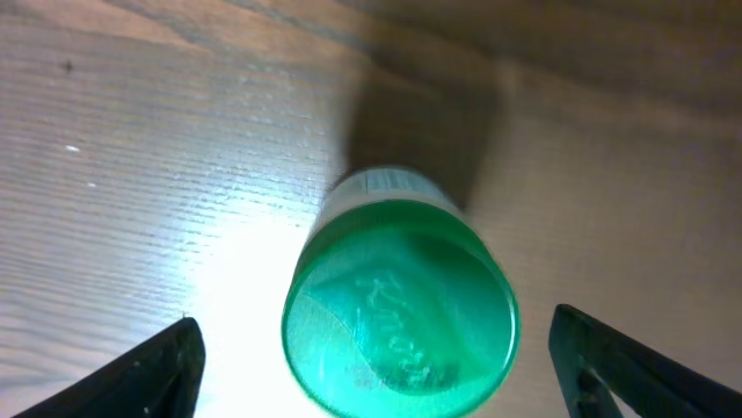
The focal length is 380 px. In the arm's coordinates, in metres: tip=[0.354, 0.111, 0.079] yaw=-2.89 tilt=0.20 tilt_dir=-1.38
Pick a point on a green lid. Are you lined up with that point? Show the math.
Green lid: pixel (400, 330)
Where the gripper would land: (366, 340)
Gap right in the picture ≈ 0.009 m
Gap up in the picture ≈ 0.004 m
Picture right, in the arm's axes = (cos(yaw), sin(yaw)) = (cos(-2.89), sin(-2.89)) = (-0.969, -0.249)
Picture up, in the arm's axes = (-sin(yaw), cos(yaw)) = (0.249, -0.969)
Move = gap right × picture right + gap up × picture up = 0.009 × (-0.969, -0.249) + 0.004 × (0.249, -0.969) = (-0.008, -0.006) m
Goal = tip + move = (0.354, 0.111) + (-0.008, -0.006) = (0.346, 0.105) m
Length of the move = √((-0.008)² + (-0.006)²) = 0.010 m
Lined up (within 0.02 m)? 0.010 < 0.02, so yes
